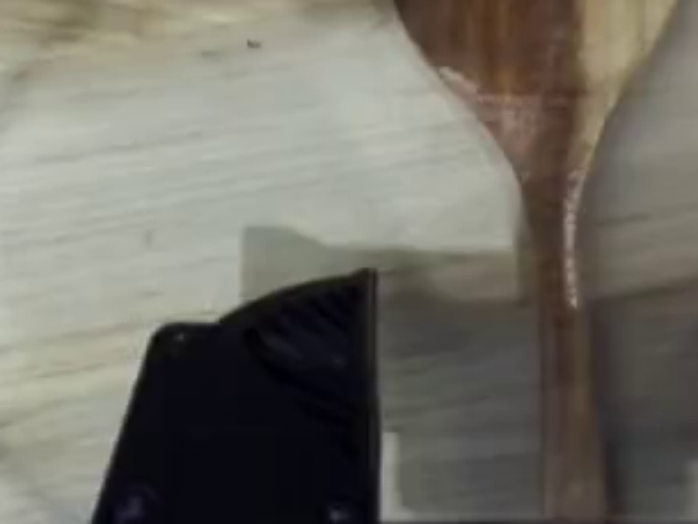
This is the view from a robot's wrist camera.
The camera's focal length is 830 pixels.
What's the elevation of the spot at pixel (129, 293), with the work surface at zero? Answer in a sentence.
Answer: It's 0.0cm up.
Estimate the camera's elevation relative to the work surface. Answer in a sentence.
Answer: The camera is at 21.0cm.
